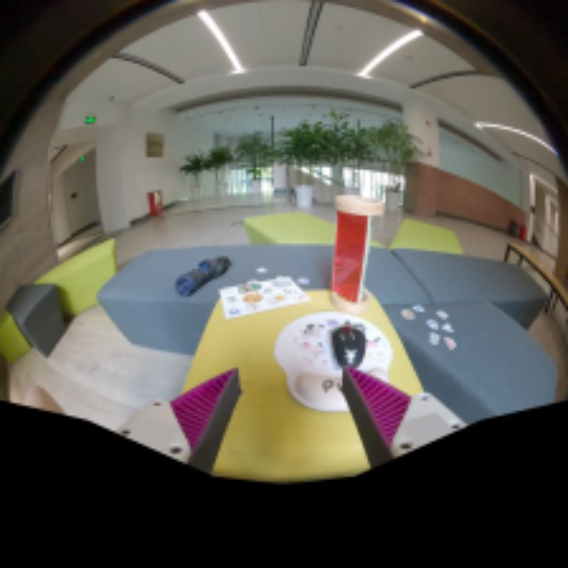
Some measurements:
Tell me the distance between the camera and the round white mouse mat at 325,358. Answer: 38.3 cm
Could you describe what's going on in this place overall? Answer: This is a bright indoor lounge with angular grey-blue and lime green seating, and a row of leafy plants in the background. In front, the two jaws of a gripper reach toward a yellow surface holding several items, including a computer mouse on a pale mat and a red cylinder.
Does the tall red can at 351,252 fall at a range of less than 31 cm from the camera? (yes/no) Answer: no
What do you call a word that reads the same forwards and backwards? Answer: A word that reads the same in both directions is called a palindrome.
What's the distance from my viewpoint to the white printed sheet at 264,297? Answer: 56.4 cm
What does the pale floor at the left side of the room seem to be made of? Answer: Wood or wood-look planks
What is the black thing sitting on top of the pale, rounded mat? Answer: A computer mouse
In this picture, how far from the camera is the small dark mouse at 348,341? Answer: 36.8 cm
